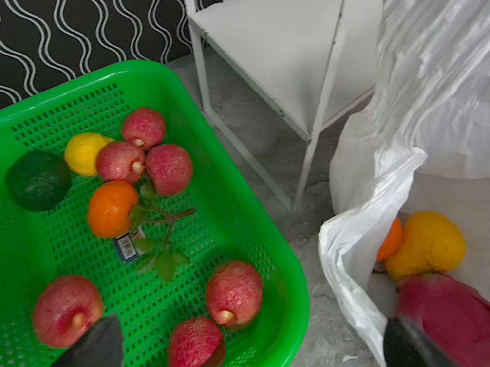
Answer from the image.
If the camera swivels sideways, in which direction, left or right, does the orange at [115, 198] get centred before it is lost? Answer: left
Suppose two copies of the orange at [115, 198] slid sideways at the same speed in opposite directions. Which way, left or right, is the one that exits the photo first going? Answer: left
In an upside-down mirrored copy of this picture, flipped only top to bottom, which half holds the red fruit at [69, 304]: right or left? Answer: left
